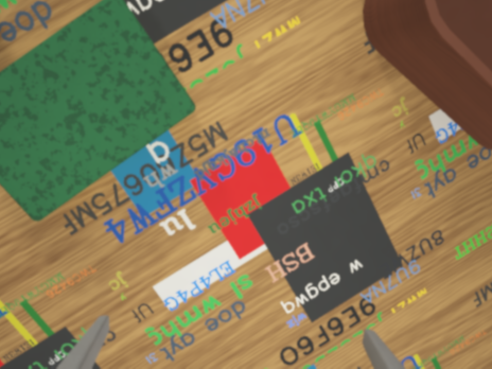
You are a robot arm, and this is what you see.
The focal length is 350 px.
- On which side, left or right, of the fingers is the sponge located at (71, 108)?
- left
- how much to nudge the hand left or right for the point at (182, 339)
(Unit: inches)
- left: 1.4 inches
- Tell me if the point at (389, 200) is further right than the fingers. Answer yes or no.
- yes
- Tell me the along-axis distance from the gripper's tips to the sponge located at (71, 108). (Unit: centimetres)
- 7.6 centimetres
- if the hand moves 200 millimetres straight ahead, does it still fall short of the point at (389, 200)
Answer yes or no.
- no
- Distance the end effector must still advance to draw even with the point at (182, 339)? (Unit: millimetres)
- 102 millimetres
